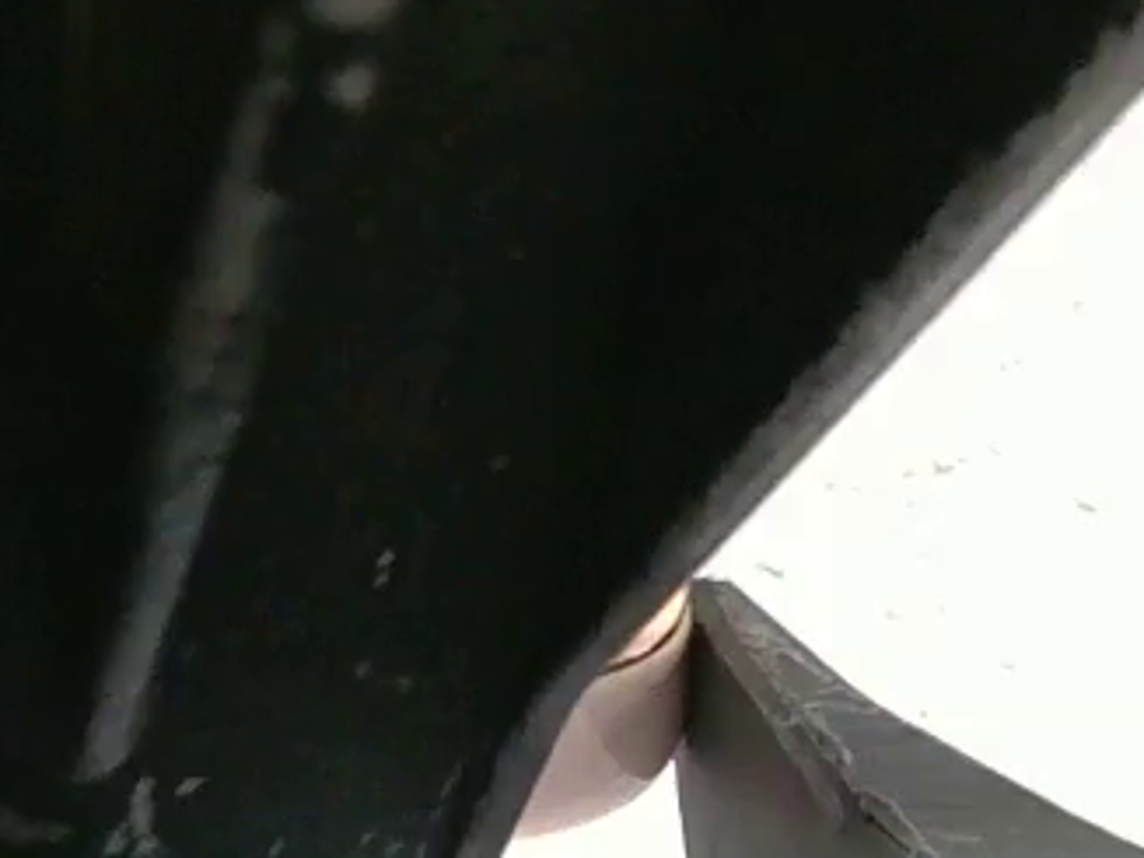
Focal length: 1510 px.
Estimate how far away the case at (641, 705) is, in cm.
14.4
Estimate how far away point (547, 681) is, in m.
0.074
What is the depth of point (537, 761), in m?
0.081
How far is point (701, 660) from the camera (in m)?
0.128
